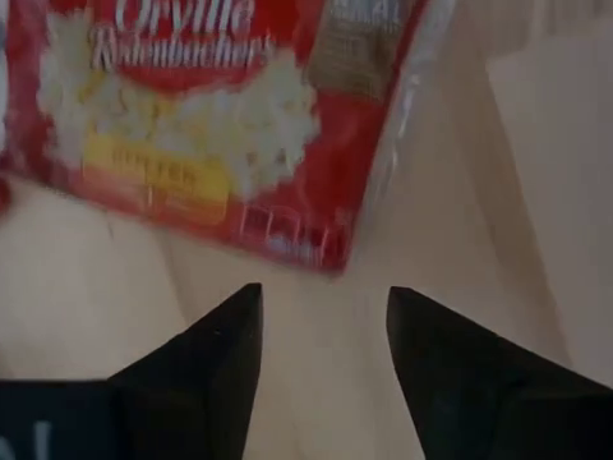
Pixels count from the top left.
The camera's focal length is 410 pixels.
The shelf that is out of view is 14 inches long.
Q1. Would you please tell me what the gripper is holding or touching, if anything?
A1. The gripper doesn't appear to be holding anything, as its fingers are open with nothing between them.

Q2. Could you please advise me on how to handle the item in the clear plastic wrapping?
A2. Grip it gently by an edge so that the contents aren't crushed and the wrapping doesn't tear.

Q3. distance between the bag at <207, 115> and the point at <144, 134>? Round it.
A3. Taking depth into account, the bag at <207, 115> and the point at <144, 134> are 1 in apart.

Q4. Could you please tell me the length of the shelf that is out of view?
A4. 14 inches

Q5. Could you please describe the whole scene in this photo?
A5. A red Orville Redenbacher's popcorn package in clear plastic wrapping lies on a pale, wood-like surface near the top of the view. Two dark gripper fingers reach in from the bottom, and a pale flat shape is visible along the right side. The image is dim and somewhat blurry.

Q6. Under 9 in from the camera, the bag at <207, 115>? Return a boolean.
A6. True

